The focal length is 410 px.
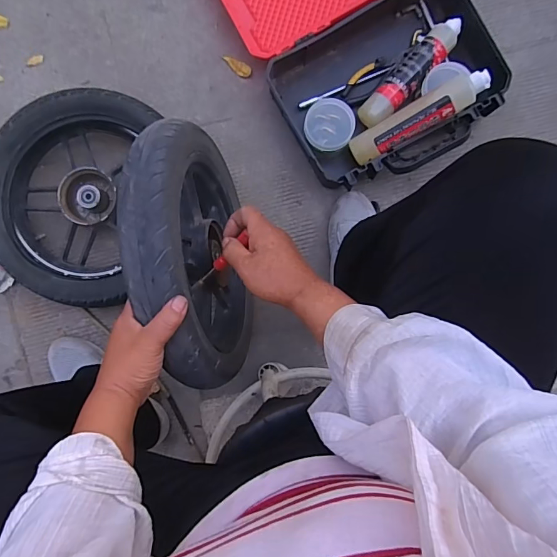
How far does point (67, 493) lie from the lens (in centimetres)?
32.0

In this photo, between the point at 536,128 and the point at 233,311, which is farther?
the point at 536,128

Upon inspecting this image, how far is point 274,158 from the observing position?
2.510 feet

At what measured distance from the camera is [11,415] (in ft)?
1.321

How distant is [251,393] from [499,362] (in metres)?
0.425

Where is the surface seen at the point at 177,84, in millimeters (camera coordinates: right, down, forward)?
(-187, -359, 765)

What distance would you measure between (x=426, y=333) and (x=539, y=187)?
0.498 ft

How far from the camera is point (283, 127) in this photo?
0.761m

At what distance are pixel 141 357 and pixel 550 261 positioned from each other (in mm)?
375

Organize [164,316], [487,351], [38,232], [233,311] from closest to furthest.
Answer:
[487,351]
[164,316]
[233,311]
[38,232]

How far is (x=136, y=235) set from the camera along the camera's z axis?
0.399 meters

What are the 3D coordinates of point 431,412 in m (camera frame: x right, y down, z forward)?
(0.110, 0.096, 0.297)

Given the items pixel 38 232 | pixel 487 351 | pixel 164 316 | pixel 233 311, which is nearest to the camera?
pixel 487 351

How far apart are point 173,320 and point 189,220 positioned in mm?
189

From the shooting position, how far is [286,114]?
755 millimetres

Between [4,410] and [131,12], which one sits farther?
[131,12]

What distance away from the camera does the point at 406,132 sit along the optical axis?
68.1 cm

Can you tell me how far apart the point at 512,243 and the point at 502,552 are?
0.826ft

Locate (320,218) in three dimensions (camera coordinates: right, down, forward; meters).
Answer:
(0.077, -0.111, 0.761)

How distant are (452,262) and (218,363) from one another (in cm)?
27.8

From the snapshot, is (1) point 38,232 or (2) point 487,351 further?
(1) point 38,232

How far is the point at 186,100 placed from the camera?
0.763m

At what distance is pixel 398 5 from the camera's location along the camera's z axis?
0.765 meters
